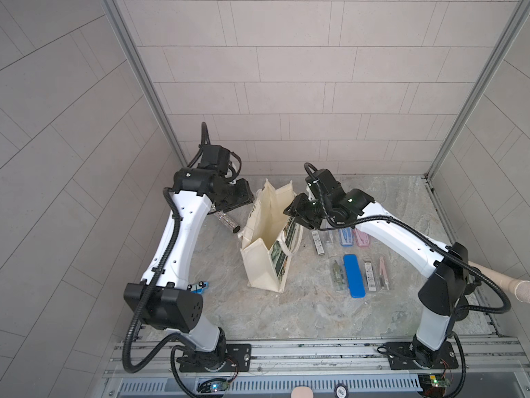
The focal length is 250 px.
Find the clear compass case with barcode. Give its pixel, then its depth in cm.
(370, 267), 90.3 cm
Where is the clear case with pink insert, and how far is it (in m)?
(384, 279), 0.881 m
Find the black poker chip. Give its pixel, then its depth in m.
(341, 392), 0.683 m
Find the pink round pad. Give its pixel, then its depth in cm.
(302, 396), 66.1 cm
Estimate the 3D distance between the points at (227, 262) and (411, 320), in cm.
65.2
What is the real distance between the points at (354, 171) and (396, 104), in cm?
36.3
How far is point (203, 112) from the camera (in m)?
0.998
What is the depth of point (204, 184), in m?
0.493
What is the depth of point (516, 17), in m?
0.740
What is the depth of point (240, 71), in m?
0.880
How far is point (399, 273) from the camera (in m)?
0.905
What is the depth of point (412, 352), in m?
0.732
